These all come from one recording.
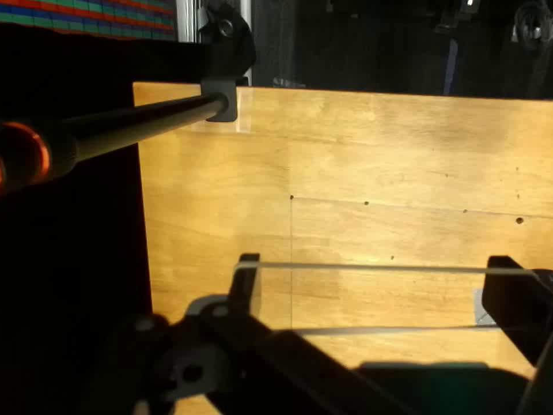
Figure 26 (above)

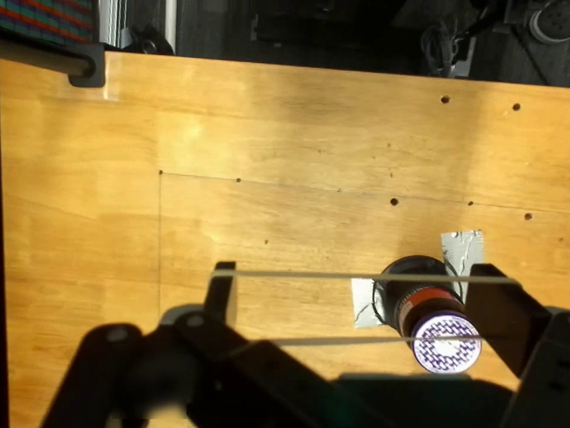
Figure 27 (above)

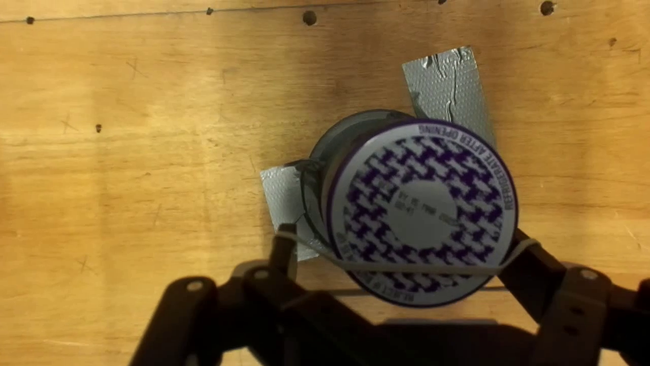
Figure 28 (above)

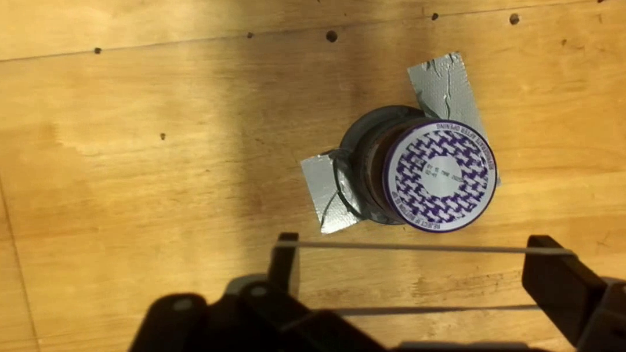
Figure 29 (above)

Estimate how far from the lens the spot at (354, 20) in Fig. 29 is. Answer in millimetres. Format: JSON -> {"value_mm": 366}
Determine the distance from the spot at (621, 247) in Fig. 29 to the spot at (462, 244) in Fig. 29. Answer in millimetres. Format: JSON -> {"value_mm": 149}
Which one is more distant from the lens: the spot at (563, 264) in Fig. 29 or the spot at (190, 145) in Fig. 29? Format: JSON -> {"value": "spot at (190, 145) in Fig. 29"}
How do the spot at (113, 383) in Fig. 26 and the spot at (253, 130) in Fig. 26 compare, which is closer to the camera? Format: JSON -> {"value": "spot at (113, 383) in Fig. 26"}
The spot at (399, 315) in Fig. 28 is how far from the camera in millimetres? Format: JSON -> {"value_mm": 274}
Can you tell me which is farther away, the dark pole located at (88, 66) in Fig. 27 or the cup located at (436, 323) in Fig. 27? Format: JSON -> {"value": "dark pole"}
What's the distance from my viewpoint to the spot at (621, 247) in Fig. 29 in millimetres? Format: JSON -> {"value_mm": 380}
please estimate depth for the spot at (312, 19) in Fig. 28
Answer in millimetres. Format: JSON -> {"value_mm": 256}
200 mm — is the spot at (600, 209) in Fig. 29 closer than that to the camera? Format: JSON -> {"value": false}
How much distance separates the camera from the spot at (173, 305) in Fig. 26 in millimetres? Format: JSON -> {"value_mm": 684}
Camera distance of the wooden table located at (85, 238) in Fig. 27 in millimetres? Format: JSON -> {"value_mm": 585}
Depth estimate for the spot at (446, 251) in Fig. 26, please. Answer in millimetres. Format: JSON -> {"value_mm": 569}
